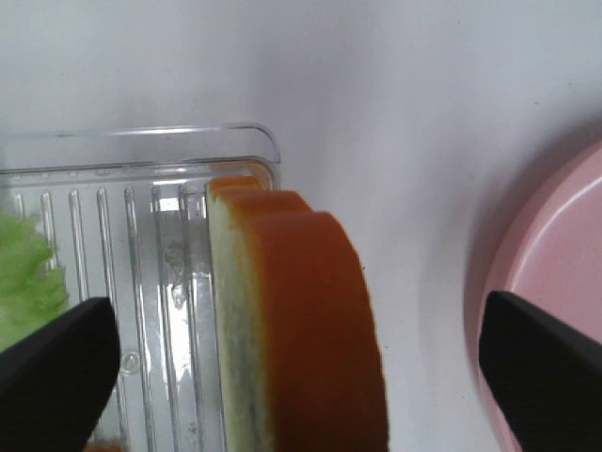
fingertips—the glossy pink plate near 548,256 distance (centimeters)? Answer in a sentence. Measured at the fingertips, my distance to the glossy pink plate near 548,256 is 15.4 centimeters.
